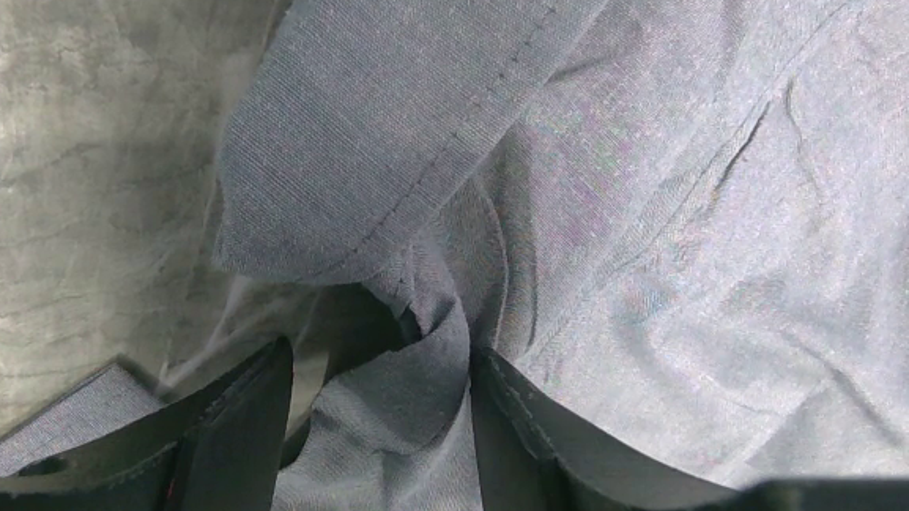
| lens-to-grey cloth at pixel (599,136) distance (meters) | 0.137 |
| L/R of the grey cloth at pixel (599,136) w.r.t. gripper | right |
